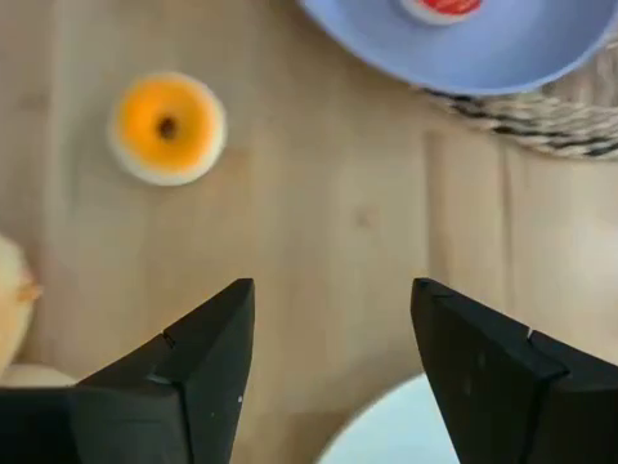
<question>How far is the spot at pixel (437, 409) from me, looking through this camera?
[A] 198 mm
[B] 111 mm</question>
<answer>A</answer>
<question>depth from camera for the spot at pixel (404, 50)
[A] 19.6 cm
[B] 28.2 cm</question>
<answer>A</answer>
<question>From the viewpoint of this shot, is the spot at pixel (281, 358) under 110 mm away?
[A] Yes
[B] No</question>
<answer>B</answer>
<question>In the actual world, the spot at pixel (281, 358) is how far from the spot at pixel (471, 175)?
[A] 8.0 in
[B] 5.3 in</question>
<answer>B</answer>
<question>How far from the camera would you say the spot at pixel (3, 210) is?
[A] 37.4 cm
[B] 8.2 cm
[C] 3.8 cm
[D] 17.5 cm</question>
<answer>D</answer>
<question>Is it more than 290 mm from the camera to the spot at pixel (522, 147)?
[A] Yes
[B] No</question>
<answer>B</answer>
